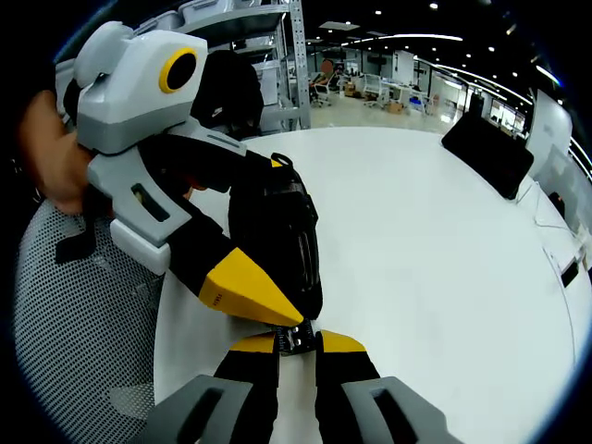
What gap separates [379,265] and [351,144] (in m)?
0.27

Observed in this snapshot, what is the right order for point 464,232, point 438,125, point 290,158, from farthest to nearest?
point 438,125 → point 290,158 → point 464,232

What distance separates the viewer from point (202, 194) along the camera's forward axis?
269mm

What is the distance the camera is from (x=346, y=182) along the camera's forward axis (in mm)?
252

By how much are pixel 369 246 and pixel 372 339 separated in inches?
3.37

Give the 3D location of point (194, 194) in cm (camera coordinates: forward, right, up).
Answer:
(27.2, -16.1, 6.1)

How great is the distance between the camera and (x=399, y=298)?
0.451ft

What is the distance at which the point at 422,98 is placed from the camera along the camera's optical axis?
2.88 m

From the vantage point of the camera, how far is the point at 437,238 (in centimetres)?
16.9

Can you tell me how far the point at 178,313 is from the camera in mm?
143

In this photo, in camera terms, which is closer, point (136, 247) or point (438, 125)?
point (136, 247)

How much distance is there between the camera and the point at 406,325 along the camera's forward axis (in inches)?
4.79

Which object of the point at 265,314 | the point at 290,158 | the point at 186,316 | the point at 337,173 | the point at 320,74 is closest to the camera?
the point at 265,314

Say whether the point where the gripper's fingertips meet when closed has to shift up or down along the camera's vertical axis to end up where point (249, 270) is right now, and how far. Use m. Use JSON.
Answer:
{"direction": "up", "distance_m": 0.045}

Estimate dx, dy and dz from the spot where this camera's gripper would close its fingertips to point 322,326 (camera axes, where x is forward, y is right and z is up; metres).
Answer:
(0.007, 0.014, -0.007)

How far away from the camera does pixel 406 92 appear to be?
2.77m

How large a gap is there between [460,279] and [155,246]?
0.748 ft

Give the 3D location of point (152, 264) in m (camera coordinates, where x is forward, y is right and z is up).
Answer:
(0.068, -0.064, -0.013)

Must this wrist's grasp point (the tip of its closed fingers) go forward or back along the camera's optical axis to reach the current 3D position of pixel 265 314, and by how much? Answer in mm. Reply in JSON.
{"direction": "back", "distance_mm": 37}

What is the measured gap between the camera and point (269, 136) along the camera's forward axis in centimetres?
41.3

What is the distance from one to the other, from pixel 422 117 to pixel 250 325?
447.9 cm

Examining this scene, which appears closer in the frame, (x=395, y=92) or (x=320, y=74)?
(x=395, y=92)

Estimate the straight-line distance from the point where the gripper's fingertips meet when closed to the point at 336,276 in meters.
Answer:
0.05

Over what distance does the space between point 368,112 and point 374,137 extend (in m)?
3.44

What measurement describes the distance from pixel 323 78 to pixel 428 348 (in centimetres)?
509.2

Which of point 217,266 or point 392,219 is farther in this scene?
point 392,219

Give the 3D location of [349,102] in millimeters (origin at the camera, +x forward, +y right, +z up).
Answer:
(3408, 1100, 2817)
